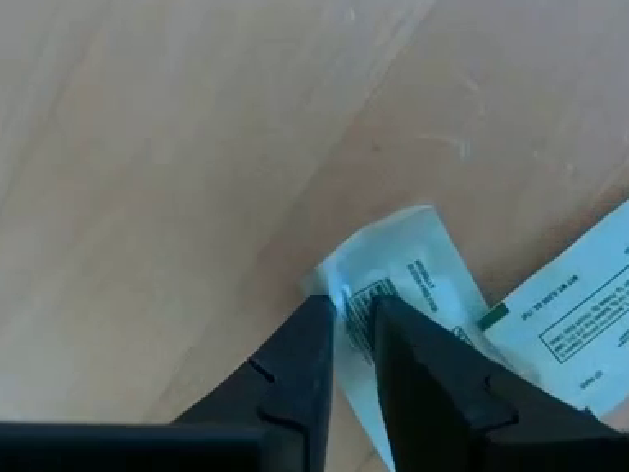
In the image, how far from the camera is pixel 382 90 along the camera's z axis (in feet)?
0.289

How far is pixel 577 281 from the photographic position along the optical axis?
0.099 meters

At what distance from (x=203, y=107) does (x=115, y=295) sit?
39 millimetres

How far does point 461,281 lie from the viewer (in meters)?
0.098

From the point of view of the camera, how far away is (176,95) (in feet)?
0.285

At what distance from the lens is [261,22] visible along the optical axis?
0.084 m

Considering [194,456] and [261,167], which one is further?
[261,167]

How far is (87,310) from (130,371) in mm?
15

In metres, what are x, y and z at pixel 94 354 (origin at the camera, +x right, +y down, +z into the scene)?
(-0.042, 0.023, 0.100)

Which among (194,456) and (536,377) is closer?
(194,456)

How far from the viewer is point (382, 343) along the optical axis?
92 mm

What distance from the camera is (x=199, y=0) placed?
3.26 inches

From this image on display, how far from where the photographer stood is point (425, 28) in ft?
0.281

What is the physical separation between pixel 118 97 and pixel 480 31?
60 mm

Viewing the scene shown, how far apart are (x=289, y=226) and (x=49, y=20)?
5.2 cm

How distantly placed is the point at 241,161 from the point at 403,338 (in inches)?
1.56

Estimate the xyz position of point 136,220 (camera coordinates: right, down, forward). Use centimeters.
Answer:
(-3.2, -0.3, 9.3)

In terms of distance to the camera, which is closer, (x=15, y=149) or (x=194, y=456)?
(x=194, y=456)

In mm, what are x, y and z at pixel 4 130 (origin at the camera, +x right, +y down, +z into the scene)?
(-53, -18, 87)

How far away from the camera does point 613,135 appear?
92mm

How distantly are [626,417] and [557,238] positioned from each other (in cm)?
3.8
